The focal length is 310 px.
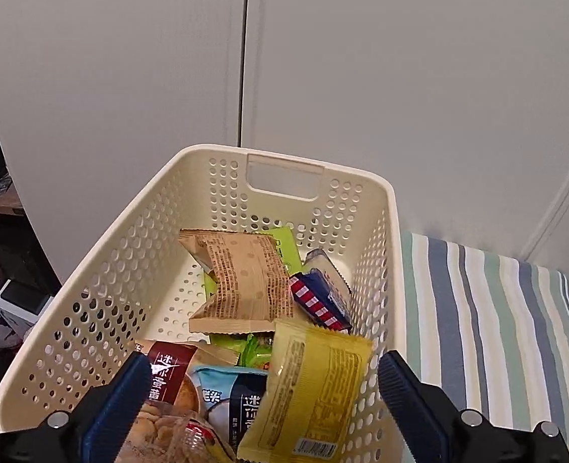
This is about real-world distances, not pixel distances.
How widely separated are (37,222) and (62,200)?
0.398 feet

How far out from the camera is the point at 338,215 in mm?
296

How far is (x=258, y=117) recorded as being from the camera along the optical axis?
0.33m

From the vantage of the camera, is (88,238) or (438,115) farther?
(88,238)

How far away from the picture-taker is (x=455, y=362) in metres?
0.25

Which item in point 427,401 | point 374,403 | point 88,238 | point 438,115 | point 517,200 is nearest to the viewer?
point 427,401

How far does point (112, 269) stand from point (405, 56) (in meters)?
0.32

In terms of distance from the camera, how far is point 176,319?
0.835 feet

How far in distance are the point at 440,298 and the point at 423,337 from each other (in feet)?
0.21

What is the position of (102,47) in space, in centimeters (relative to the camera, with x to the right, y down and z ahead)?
(-20.4, -22.6, 27.2)

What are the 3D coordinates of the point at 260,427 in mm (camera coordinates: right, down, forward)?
(-11, 99, 135)

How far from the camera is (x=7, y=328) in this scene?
0.64 m

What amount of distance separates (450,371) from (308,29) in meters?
0.35

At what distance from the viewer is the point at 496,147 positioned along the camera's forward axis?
0.961 feet

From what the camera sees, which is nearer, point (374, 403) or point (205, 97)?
point (374, 403)

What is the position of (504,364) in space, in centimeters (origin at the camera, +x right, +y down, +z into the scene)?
(24.2, 13.1, 25.1)

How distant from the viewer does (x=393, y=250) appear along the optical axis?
197mm

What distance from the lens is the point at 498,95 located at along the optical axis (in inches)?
10.03

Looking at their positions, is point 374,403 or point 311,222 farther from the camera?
point 311,222

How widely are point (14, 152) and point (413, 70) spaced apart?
0.59m

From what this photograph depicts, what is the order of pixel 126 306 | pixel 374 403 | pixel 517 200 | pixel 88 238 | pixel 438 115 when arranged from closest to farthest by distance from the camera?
pixel 374 403
pixel 126 306
pixel 438 115
pixel 517 200
pixel 88 238

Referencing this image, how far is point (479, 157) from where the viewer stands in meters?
0.31

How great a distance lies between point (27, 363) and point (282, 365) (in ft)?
0.46
